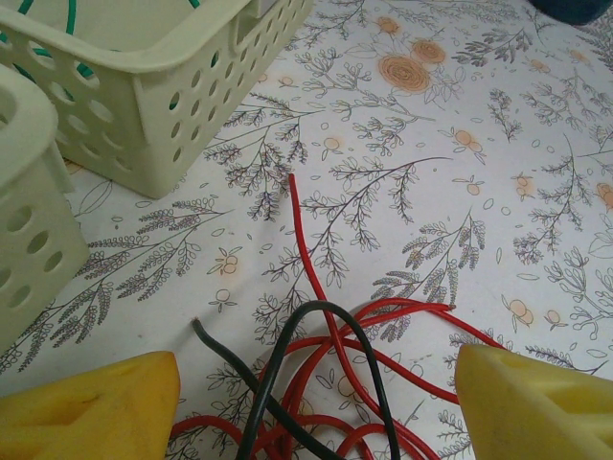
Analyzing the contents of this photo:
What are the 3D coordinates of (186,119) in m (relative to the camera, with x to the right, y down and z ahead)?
(-0.051, -0.046, 0.152)

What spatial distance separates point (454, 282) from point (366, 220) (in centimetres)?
5.4

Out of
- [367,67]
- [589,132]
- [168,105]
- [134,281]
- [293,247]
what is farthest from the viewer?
[589,132]

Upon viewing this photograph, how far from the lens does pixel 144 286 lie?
0.506 feet

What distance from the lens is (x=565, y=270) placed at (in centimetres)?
20.7

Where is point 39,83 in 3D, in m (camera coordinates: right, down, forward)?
(-0.091, -0.049, 0.124)

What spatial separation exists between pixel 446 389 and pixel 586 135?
235 mm

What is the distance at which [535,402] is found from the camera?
6.4 cm

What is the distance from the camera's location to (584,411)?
0.070m

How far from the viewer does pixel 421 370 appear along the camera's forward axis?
162 mm

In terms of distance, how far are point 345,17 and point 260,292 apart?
0.756 ft

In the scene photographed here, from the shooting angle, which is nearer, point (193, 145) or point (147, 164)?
point (147, 164)

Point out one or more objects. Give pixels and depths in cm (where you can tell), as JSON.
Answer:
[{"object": "red cable", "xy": [306, 261]}, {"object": "bench", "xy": [478, 144], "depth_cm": 24.4}]

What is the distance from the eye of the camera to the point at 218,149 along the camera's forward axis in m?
0.197

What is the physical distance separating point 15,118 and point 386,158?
6.95 inches

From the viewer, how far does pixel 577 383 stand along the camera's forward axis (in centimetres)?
7.0

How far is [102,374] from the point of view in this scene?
0.257 ft
